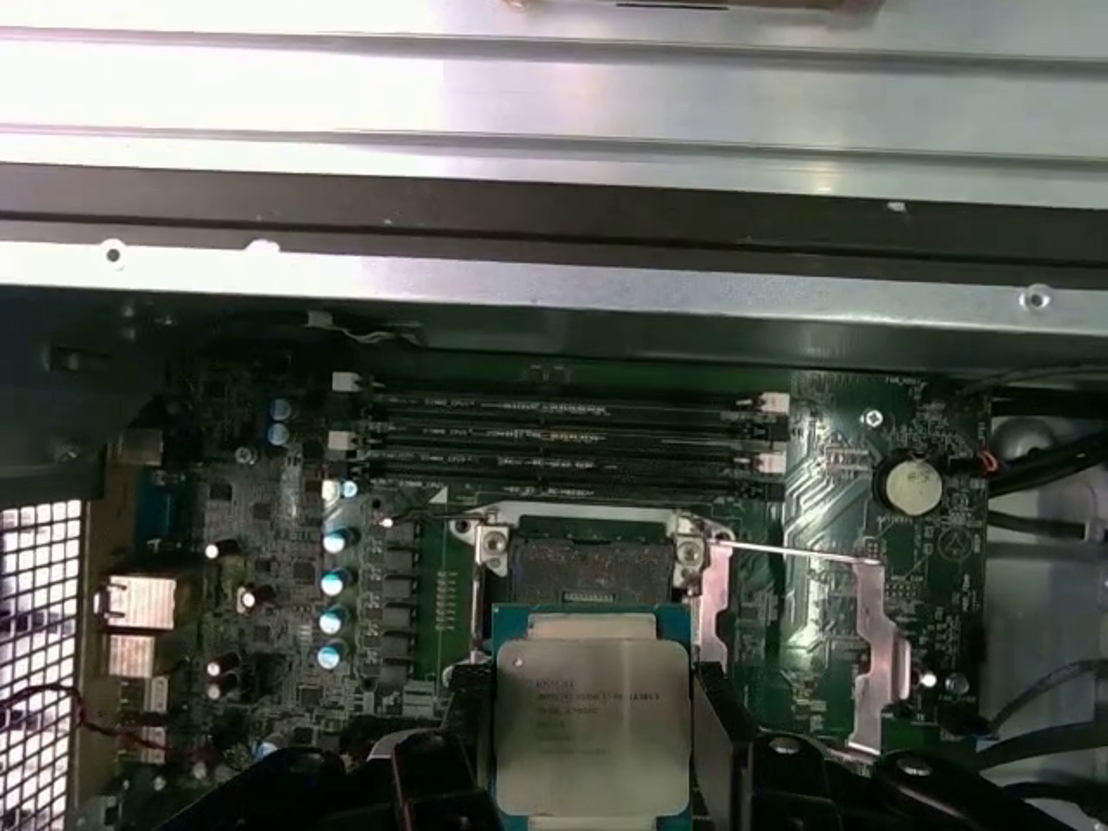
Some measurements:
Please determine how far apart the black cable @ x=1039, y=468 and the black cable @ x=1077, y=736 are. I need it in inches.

3.9 inches.

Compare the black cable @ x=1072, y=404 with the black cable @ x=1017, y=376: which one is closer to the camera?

The black cable @ x=1017, y=376.

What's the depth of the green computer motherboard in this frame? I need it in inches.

9.9 inches.

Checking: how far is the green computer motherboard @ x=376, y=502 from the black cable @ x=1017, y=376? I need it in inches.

8.8 inches.

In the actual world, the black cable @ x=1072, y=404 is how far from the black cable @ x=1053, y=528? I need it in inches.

1.9 inches.

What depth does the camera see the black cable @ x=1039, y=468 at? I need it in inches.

10.0 inches.

